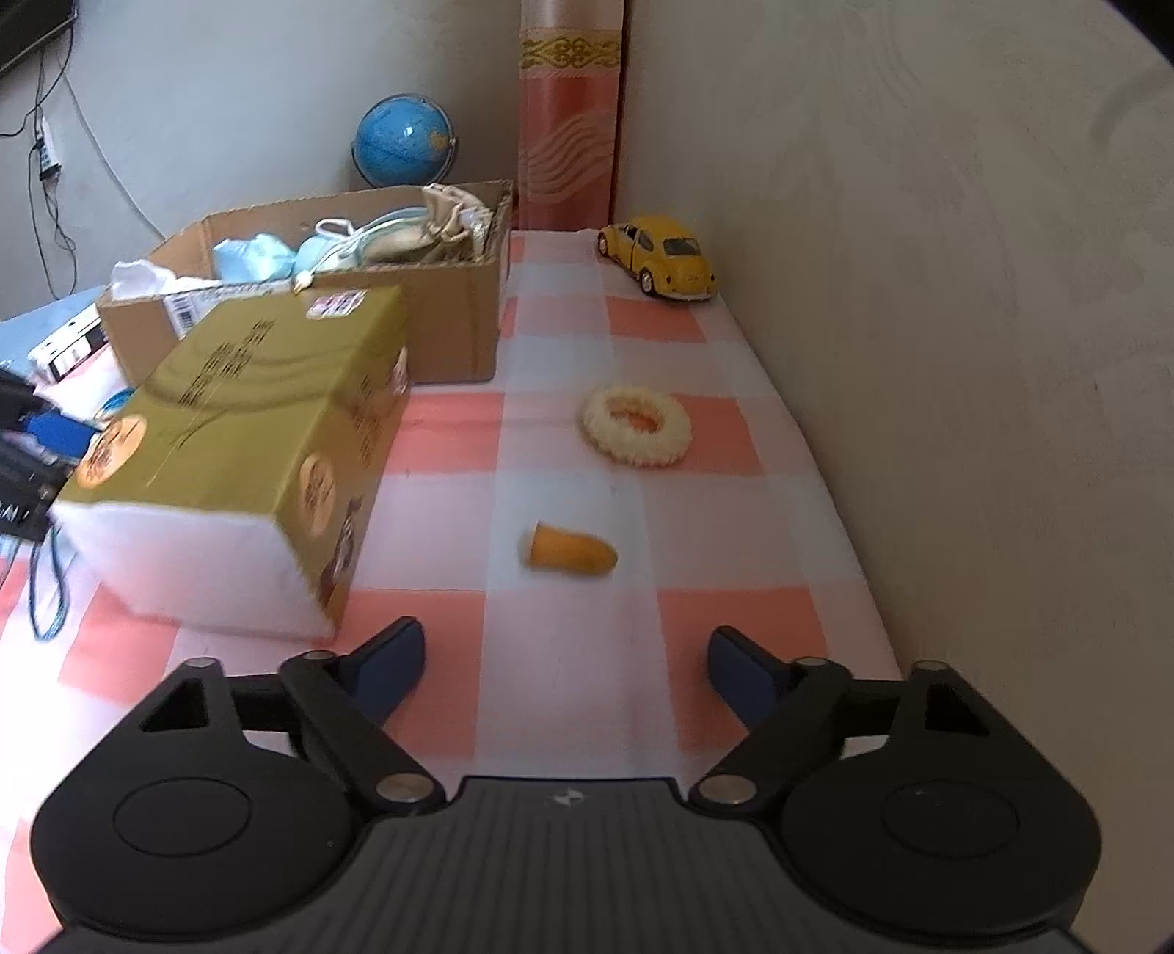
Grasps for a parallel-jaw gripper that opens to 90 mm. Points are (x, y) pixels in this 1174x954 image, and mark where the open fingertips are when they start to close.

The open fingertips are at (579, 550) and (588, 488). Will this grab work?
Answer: No

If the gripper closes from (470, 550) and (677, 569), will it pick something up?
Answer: Yes

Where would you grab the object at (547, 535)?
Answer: [[565, 600], [580, 525]]

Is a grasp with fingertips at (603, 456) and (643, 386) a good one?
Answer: No

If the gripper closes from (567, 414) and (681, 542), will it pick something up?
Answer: No

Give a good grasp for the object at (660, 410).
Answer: [[554, 423], [712, 448]]

